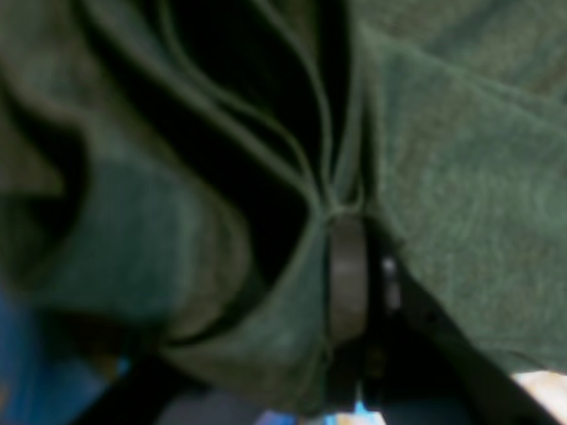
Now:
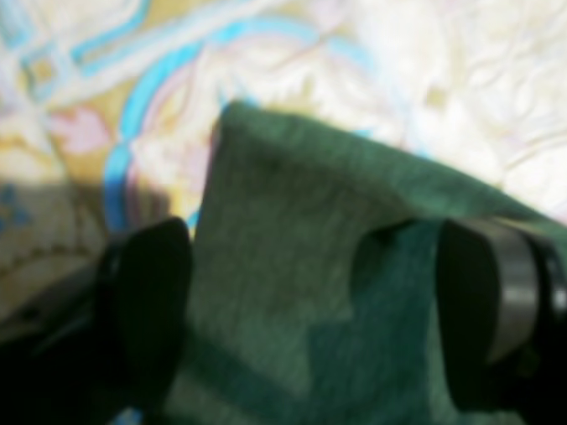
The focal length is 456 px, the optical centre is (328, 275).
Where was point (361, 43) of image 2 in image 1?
out of view
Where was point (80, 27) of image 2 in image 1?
out of view
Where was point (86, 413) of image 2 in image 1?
on the gripper
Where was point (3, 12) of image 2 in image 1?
out of view
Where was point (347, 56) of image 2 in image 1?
out of view
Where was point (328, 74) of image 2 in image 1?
out of view
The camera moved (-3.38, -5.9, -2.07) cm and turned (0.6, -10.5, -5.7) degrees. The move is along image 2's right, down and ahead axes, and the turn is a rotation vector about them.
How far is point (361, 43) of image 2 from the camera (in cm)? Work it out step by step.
Match in image 1: out of view, so can't triangulate
Depth by eye ≈ 12.4 cm
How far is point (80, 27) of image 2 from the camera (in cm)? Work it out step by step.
Match in image 1: out of view, so can't triangulate
Depth by eye ≈ 10.9 cm
